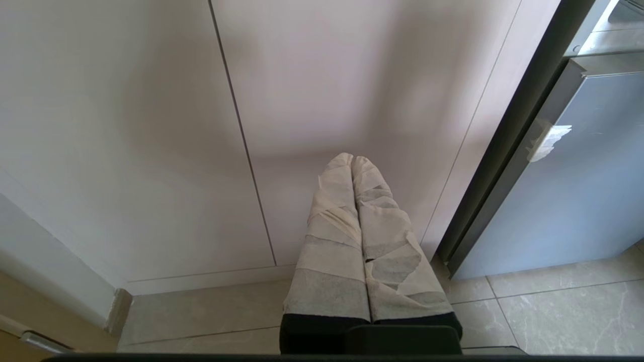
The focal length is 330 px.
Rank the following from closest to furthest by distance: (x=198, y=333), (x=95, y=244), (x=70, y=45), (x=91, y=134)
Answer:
1. (x=70, y=45)
2. (x=91, y=134)
3. (x=95, y=244)
4. (x=198, y=333)

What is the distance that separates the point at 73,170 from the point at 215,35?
395 mm

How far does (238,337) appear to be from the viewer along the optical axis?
1.009 metres

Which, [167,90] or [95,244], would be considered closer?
[167,90]

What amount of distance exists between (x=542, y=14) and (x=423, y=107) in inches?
8.80

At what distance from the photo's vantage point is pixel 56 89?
1.618 feet

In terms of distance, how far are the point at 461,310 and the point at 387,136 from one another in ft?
2.373

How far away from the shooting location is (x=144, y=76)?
0.497 m

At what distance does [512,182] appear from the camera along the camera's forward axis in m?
0.724

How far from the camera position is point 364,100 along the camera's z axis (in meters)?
0.589

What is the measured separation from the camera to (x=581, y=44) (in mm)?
549

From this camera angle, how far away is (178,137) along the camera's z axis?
0.594m

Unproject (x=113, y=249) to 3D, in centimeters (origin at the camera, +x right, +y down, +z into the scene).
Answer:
(-53.3, 16.8, 83.8)

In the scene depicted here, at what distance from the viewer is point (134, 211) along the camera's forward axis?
2.405ft

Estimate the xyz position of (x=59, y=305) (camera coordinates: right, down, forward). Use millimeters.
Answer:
(-618, 288, 772)

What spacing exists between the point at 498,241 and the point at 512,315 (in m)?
0.324

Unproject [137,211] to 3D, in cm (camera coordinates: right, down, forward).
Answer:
(-41.2, 6.2, 73.5)

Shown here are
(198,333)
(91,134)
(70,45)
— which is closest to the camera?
(70,45)

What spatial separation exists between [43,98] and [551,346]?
1.383 m

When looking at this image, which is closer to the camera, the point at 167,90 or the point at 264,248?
the point at 167,90

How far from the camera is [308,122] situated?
612mm

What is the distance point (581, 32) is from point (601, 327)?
3.219 feet

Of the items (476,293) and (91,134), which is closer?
(91,134)
